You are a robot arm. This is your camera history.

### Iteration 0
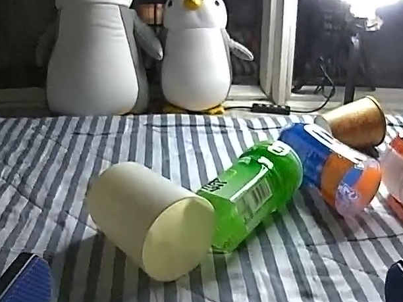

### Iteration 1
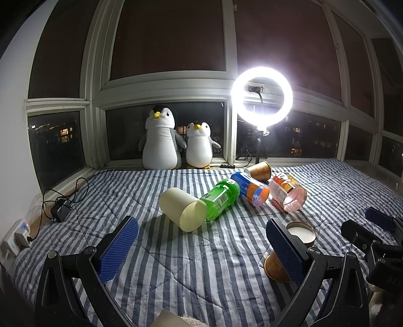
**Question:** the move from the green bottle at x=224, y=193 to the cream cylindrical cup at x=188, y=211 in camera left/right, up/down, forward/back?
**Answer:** 3.2 inches left, 1.0 inches down, 2.7 inches back

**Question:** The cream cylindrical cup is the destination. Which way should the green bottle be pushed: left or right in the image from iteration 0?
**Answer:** left

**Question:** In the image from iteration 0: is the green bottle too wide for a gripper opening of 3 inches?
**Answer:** no

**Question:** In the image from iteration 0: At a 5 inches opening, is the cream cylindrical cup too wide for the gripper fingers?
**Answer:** no

